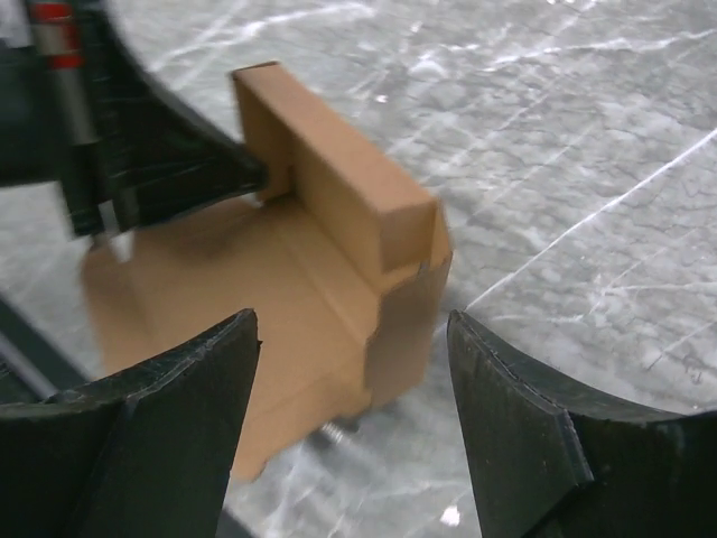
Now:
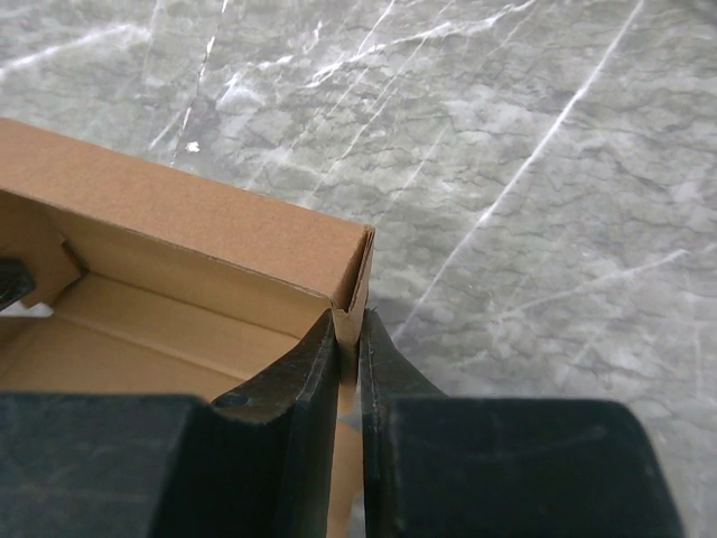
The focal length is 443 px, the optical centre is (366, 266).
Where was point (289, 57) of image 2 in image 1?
[476, 46]
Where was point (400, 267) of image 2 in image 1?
[524, 226]
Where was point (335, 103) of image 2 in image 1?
[504, 87]
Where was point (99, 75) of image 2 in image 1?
[327, 36]
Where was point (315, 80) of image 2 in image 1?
[492, 66]
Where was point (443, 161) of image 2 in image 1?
[585, 150]
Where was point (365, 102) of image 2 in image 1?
[530, 90]
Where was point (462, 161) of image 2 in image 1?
[603, 153]
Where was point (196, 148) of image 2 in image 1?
[383, 100]
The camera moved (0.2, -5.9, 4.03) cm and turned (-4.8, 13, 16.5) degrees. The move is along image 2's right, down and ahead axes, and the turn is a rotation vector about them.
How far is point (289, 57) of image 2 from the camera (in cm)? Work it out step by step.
In image 1: (476, 46)
Lens distortion: small
With the camera's turn undone = (476, 46) rotated by (4.8, -13, -16.5) degrees = (303, -7)
Shift in y = -7 - 57 = -64 px
Pixels from centre = -7 - 266 = -273 px
Depth = (focal length × move down - pixels from centre × move ahead) / shift = (443 × (-5.9) - (-273) × 4.03) / (-64) = (-2613.7 - (-1100.19)) / (-64) = -1513.51 / (-64) = 23.6 cm
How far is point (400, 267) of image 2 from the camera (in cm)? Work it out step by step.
In image 1: (524, 226)
Lens distortion: small
With the camera's turn undone = (524, 226) rotated by (4.8, -13, -16.5) degrees = (398, 164)
Shift in y = 164 - 267 = -103 px
Pixels from centre = 164 - 266 = -102 px
Depth = (focal length × move down - pixels from centre × move ahead) / shift = (443 × (-5.9) - (-102) × 4.03) / (-103) = (-2613.7 - (-411.06)) / (-103) = -2202.64 / (-103) = 21.4 cm
